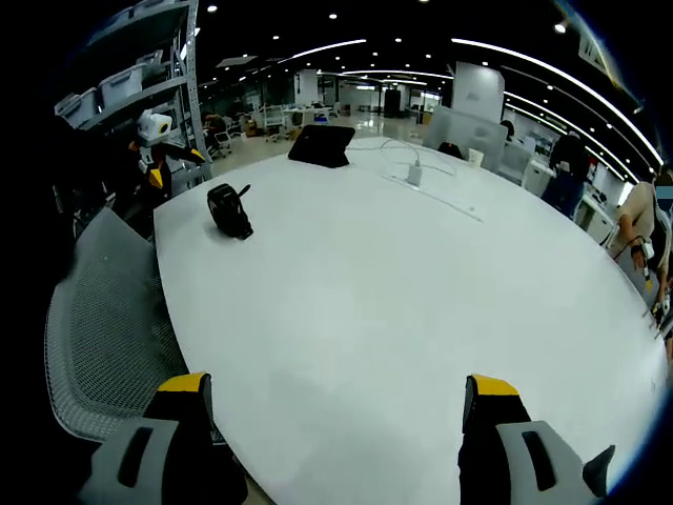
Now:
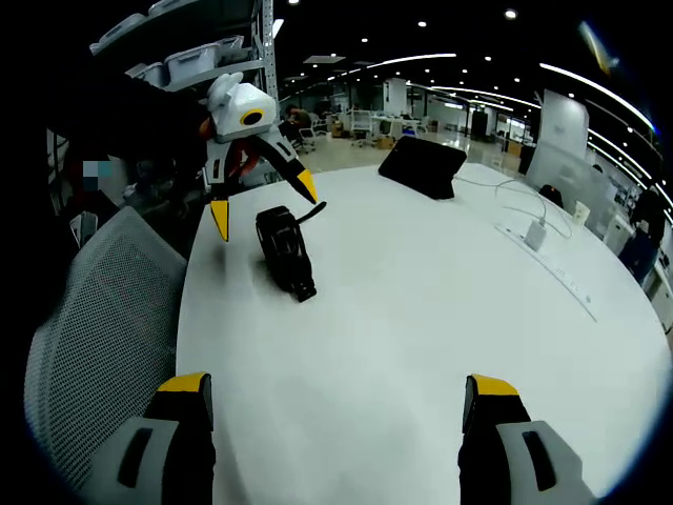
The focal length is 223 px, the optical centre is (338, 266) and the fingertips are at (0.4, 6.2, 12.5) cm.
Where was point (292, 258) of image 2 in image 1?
[234, 212]
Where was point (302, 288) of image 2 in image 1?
[244, 231]
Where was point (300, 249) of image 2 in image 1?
[239, 207]
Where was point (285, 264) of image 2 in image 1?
[230, 219]
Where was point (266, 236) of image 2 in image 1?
[217, 202]
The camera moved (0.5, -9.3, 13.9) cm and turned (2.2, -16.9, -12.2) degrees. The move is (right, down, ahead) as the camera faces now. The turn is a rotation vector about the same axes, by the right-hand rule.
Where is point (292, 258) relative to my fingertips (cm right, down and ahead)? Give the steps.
Match in image 1: (234, 212)
Lens distortion: too large to triangulate
Estimated depth ≈ 24.2 cm
Right of the camera = (x − centre x) × depth ÷ focal length = (292 − 338) × 24.2 ÷ 223 = -5.0 cm
Down from the camera = (y − centre y) × depth ÷ focal length = (258 − 266) × 24.2 ÷ 223 = -0.9 cm
Offset = (right, down, depth) − fingertips = (-5.0, -0.9, 24.2) − (0.4, 6.2, 12.5) = (-5.4, -7.1, 11.7) cm
Between the fingers? no
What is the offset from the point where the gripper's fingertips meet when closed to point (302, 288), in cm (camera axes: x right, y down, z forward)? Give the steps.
Match in image 1: (244, 231)
Lens distortion: too large to triangulate
Estimated depth ≈ 25.0 cm
Right of the camera = (x − centre x) × depth ÷ focal length = (302 − 338) × 25.0 ÷ 223 = -4.0 cm
Down from the camera = (y − centre y) × depth ÷ focal length = (288 − 266) × 25.0 ÷ 223 = 2.5 cm
Offset = (right, down, depth) − fingertips = (-4.0, 2.5, 25.0) − (0.4, 6.2, 12.5) = (-4.4, -3.7, 12.5) cm
Between the fingers? no
